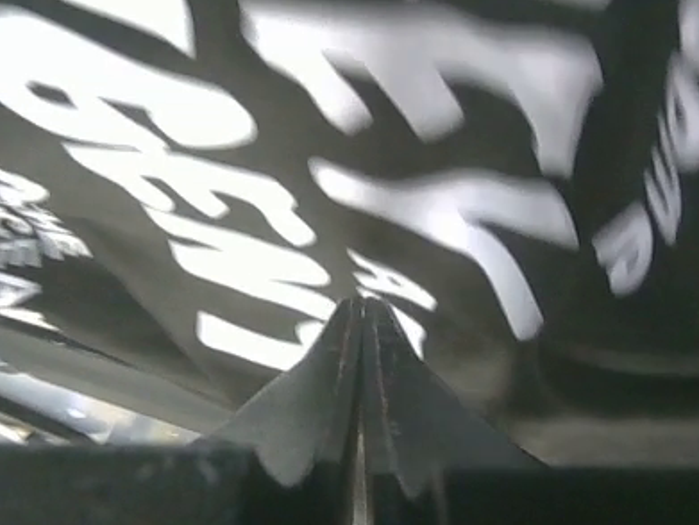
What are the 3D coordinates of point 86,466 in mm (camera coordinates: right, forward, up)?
(-16, 42, -12)

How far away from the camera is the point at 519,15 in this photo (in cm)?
10.4

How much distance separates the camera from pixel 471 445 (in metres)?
0.087

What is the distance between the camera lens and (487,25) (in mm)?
107

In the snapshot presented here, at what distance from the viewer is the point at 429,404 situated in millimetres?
98

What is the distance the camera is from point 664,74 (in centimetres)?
10.9

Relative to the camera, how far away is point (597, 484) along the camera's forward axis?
4.0cm

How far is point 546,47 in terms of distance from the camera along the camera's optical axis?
109 mm

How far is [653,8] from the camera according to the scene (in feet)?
0.323

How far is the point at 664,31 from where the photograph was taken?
0.102m
